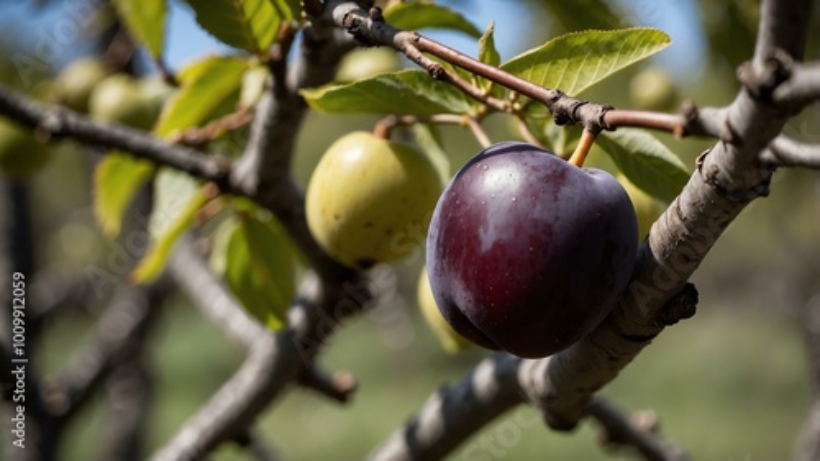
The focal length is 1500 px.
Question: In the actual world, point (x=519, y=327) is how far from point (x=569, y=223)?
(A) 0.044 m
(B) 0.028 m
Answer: B

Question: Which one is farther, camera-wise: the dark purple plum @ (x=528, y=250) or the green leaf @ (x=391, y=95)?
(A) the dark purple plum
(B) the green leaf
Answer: B

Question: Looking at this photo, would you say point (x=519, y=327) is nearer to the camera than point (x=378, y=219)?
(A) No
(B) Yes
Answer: B

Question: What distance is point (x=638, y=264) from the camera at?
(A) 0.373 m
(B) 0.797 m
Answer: A

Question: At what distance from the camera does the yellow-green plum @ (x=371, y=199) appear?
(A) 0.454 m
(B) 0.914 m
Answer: A

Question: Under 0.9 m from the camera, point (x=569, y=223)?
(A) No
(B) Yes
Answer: B

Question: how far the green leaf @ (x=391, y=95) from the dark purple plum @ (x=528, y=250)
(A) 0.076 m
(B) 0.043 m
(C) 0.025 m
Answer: A

